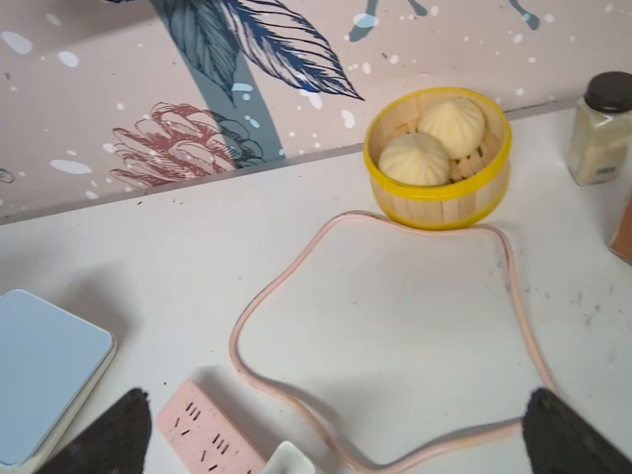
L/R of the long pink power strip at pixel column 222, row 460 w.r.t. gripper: left
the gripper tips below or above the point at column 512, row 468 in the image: above
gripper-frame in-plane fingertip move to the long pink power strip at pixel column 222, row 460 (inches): left by 4 and down by 9
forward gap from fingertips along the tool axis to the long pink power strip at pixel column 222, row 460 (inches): 5
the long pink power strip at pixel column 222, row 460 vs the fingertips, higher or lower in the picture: lower
